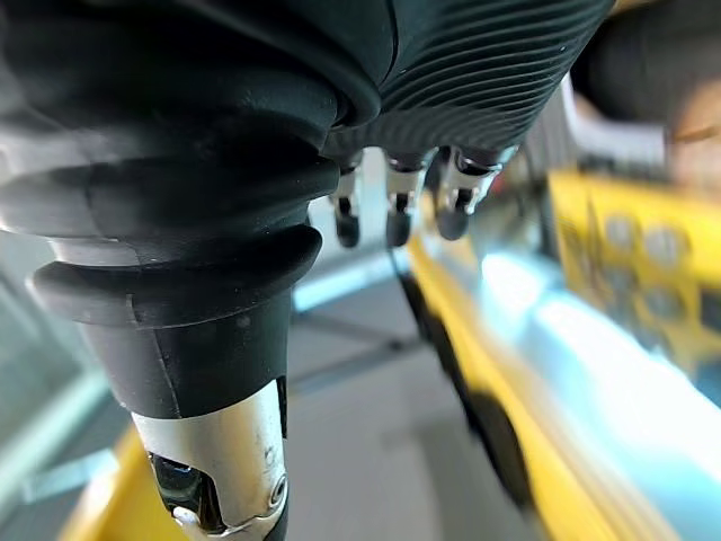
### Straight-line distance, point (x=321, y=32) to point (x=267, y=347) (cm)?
5.8

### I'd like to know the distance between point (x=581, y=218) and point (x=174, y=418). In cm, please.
102.6

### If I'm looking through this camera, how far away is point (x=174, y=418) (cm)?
7.1

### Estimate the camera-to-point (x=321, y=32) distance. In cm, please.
5.0

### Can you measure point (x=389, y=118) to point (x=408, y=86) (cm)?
1.2

